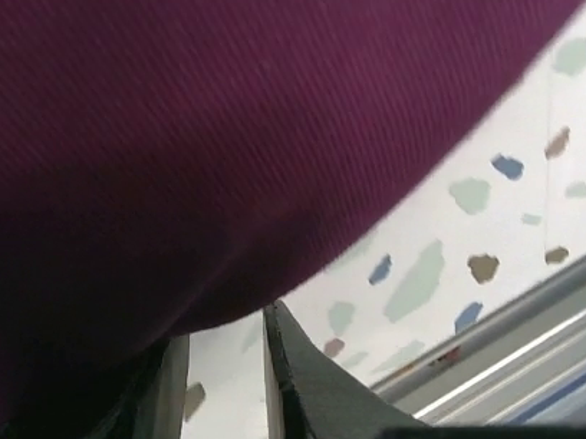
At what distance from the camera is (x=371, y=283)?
186 mm

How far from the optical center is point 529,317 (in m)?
0.25

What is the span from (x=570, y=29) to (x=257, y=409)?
6.17 inches

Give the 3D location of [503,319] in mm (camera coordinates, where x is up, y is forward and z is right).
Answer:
(-42, 243, 89)

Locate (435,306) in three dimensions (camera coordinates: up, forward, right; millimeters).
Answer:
(-32, 211, 53)

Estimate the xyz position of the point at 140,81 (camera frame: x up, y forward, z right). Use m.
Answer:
(0.023, 0.091, -0.025)

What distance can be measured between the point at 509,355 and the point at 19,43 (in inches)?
9.51

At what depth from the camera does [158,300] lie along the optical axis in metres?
0.11

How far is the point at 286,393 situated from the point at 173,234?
0.04 m

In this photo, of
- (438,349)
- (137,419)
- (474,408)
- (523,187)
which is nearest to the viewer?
(137,419)

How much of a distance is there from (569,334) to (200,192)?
234 millimetres

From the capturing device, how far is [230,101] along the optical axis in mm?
97

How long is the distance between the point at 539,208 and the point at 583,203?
24mm

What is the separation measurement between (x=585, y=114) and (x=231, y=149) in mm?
138

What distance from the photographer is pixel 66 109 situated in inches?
3.55

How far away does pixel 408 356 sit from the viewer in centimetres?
22.3

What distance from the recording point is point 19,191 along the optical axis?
94 millimetres

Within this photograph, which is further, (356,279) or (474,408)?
(474,408)

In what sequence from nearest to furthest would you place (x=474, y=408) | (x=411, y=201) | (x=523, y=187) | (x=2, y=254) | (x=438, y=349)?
(x=2, y=254) → (x=411, y=201) → (x=523, y=187) → (x=438, y=349) → (x=474, y=408)

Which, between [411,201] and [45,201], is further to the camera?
[411,201]

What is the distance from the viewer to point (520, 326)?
0.833 feet

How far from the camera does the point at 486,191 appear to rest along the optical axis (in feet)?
0.61

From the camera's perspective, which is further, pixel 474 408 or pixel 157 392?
pixel 474 408
